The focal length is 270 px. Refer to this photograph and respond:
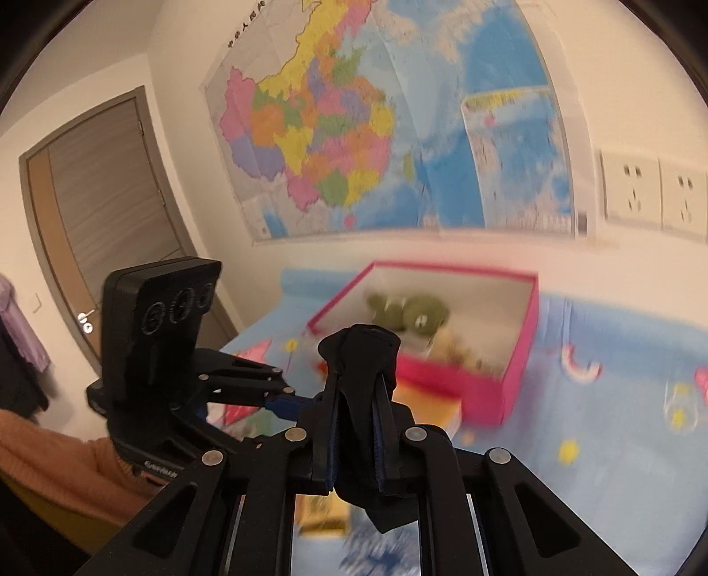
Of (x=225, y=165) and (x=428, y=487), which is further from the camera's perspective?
(x=225, y=165)

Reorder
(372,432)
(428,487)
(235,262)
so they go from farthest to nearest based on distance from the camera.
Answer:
(235,262) > (372,432) > (428,487)

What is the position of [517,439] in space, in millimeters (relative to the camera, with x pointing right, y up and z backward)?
(174, -137, -234)

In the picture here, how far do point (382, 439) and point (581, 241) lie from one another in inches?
14.02

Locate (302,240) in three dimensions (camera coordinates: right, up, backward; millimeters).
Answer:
(-139, 184, -679)

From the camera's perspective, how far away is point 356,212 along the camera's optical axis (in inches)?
19.60

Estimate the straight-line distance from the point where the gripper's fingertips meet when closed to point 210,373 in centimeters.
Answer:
11.2

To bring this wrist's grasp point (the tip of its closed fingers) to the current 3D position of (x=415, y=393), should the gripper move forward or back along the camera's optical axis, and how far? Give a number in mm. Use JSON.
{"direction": "forward", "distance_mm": 150}

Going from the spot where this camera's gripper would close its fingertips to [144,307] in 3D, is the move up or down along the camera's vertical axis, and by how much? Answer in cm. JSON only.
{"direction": "up", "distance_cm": 3.9}

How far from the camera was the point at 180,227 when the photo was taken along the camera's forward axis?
126.2cm

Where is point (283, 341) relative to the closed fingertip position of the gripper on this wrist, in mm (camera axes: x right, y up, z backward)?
(-150, -25, -422)

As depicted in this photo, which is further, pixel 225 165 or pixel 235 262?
pixel 235 262

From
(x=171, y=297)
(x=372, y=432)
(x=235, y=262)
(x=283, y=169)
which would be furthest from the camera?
(x=235, y=262)

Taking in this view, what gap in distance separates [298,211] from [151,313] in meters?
0.57

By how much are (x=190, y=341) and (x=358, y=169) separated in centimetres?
40.1

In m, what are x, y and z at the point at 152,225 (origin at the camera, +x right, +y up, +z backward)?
(-1.118, 0.478, -1.140)

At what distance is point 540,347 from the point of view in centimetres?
31.9

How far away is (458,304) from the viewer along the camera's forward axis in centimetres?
40.8

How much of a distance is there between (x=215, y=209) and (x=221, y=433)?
44.87 inches

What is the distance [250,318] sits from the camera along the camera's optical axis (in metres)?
1.43

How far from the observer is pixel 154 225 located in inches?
45.19

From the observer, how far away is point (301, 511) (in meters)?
0.22

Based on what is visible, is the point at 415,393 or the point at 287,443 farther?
the point at 415,393

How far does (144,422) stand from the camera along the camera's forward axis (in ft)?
0.34

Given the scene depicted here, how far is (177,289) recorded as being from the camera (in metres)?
0.12

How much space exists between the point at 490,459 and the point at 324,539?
234mm

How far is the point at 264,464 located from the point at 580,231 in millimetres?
388
